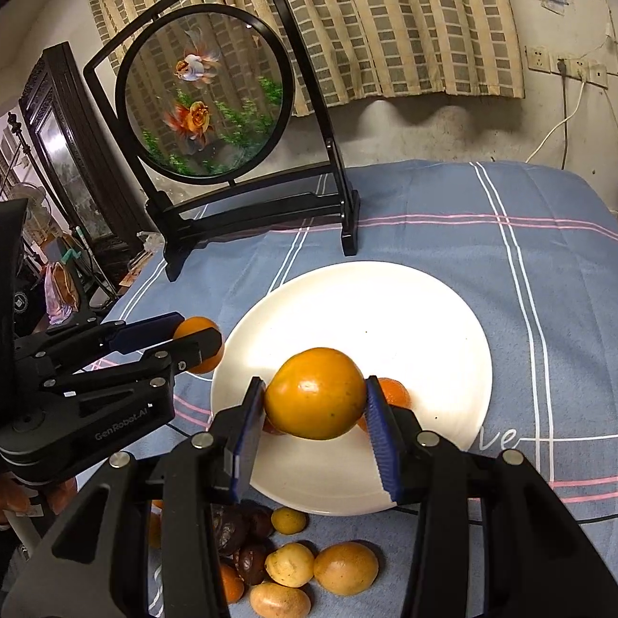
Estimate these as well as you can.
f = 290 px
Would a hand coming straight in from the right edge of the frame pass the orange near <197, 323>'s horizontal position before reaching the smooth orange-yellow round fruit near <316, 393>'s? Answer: No.
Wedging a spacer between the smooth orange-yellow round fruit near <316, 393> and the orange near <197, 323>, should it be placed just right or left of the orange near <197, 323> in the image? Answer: Right.
